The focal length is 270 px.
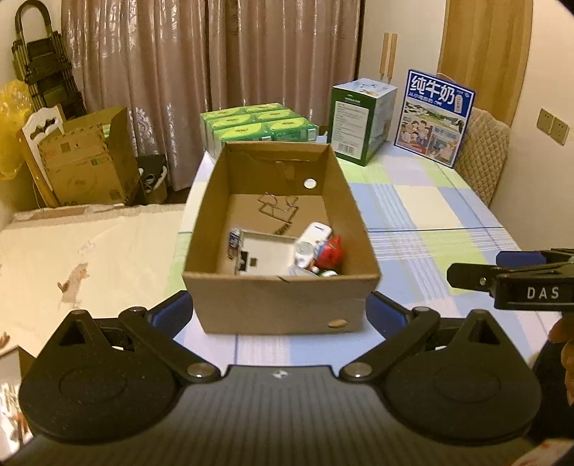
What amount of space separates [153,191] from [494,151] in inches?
70.12

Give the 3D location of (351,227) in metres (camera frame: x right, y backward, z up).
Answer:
(0.103, -0.380, 0.002)

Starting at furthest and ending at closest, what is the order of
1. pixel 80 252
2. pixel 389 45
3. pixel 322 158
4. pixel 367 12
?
1. pixel 367 12
2. pixel 389 45
3. pixel 80 252
4. pixel 322 158

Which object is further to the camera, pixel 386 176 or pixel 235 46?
pixel 235 46

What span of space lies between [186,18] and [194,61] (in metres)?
0.292

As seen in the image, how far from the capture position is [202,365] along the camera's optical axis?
2.40 inches

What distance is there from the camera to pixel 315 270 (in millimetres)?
406

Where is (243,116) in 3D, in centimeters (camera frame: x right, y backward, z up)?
(-10.5, -70.3, 31.4)

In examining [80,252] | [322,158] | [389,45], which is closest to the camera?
[322,158]

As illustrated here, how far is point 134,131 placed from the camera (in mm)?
1532

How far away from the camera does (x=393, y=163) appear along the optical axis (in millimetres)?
742

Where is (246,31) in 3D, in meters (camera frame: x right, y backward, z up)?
(-0.190, -1.207, 1.113)

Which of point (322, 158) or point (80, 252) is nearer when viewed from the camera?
point (322, 158)

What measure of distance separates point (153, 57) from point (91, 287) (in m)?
1.353

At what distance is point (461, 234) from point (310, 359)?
0.454m

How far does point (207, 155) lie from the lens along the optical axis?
734 millimetres

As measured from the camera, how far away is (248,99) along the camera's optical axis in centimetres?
148.8

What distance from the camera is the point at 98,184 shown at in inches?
38.73

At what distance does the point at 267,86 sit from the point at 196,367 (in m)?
1.684

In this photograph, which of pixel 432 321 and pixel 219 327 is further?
pixel 219 327

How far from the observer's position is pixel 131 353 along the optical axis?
6.0cm

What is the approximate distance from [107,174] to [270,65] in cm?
108.7

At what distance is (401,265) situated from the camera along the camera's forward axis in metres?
0.454
